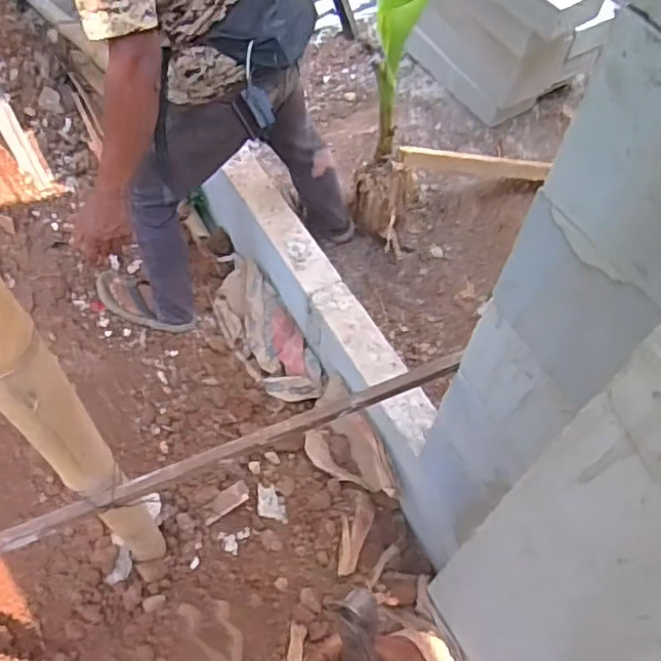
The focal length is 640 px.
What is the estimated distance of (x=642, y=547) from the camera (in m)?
0.56

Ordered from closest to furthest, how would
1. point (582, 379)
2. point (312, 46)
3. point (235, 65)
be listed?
point (582, 379), point (235, 65), point (312, 46)

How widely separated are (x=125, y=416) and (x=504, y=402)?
0.92 metres

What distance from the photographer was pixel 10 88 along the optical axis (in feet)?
5.89

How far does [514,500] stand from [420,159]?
1.27 metres

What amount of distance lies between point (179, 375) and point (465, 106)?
1241 mm

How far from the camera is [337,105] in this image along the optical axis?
2.17m

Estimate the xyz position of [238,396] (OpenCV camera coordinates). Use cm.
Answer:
(-21.9, 15.4, 150.7)

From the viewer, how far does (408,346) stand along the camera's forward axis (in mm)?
1817

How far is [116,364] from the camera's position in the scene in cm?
149.4

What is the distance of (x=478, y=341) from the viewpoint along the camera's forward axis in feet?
2.90

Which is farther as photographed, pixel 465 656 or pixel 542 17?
pixel 542 17

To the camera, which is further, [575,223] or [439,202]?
[439,202]

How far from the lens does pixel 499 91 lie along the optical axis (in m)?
1.89

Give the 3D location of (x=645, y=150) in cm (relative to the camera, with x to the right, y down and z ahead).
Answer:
(24.9, -14.4, 51.3)

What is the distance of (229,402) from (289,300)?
30.4 cm

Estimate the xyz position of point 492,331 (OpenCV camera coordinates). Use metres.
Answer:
(0.210, 0.001, 0.842)

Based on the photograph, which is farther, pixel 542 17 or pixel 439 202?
pixel 439 202

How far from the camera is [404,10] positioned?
136.7 centimetres

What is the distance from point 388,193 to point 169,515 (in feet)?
3.18

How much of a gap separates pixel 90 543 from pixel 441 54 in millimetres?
1711

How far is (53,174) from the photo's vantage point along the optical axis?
1.74 metres

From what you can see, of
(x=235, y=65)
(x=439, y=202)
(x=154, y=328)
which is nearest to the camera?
(x=235, y=65)
